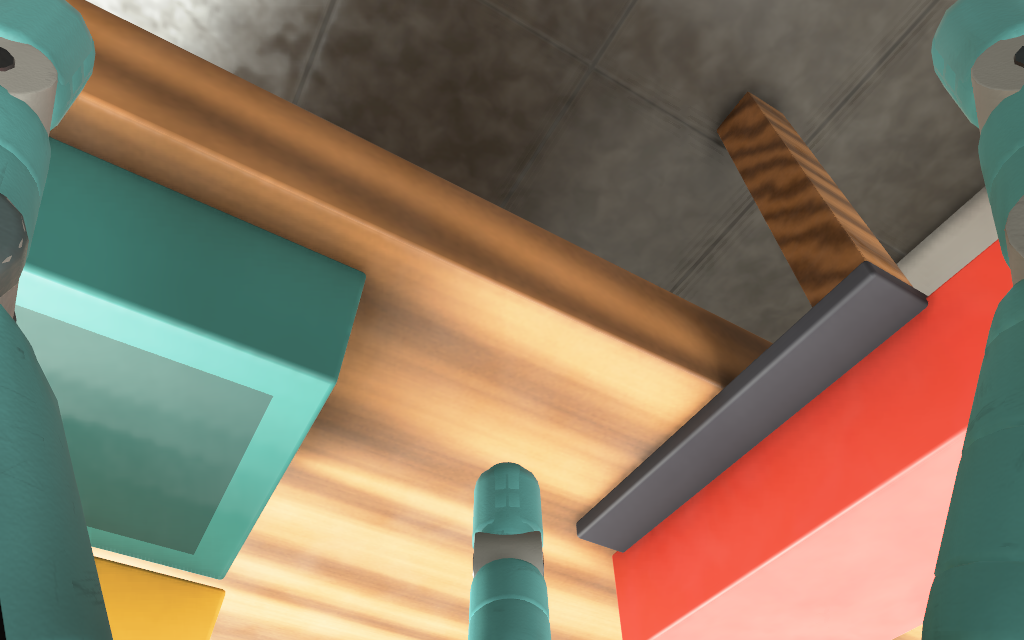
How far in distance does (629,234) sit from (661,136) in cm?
17.8

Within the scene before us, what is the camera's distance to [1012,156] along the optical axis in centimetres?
9.7

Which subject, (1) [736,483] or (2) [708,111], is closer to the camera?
(1) [736,483]

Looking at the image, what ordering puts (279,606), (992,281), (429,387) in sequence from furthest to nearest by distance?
(279,606) > (429,387) > (992,281)

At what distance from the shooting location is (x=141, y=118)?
0.734ft

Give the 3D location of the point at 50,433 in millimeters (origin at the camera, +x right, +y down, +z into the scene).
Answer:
(-49, 12, 73)

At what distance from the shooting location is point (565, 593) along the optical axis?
1.366ft

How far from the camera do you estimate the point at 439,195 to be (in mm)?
289

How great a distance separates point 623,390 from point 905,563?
0.438 ft

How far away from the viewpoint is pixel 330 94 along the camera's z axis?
3.255 ft

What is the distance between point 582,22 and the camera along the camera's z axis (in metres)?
0.93

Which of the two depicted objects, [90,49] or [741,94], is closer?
[90,49]

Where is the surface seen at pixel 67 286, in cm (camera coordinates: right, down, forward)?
(-12.5, -0.9, 19.1)

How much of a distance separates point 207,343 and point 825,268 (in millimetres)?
650

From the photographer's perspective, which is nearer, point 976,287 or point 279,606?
point 976,287

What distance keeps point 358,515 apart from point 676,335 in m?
0.19

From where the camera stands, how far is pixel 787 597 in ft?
0.97

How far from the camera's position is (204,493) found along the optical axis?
25.3cm

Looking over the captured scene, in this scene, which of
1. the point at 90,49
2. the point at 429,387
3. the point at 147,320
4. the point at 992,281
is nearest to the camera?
the point at 90,49

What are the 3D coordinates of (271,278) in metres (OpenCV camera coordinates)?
(-0.082, -0.014, 0.232)

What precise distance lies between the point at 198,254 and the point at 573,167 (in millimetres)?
894

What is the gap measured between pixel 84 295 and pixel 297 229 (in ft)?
0.25

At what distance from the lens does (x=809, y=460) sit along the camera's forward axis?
28.1 centimetres
